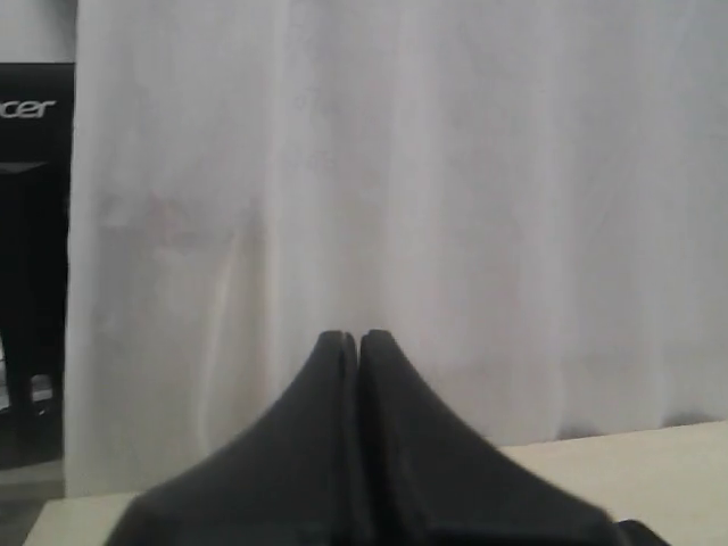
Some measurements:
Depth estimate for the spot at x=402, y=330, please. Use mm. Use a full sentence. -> The camera sees the spot at x=402, y=330 at a depth of 756 mm.
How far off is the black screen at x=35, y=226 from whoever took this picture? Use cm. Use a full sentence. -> The black screen at x=35, y=226 appears at a camera distance of 71.9 cm.
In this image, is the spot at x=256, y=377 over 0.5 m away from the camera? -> Yep.
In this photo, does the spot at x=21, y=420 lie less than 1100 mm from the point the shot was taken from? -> Yep.
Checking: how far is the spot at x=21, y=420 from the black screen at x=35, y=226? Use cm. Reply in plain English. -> Straight-line distance, the spot at x=21, y=420 to the black screen at x=35, y=226: 27.1 cm.
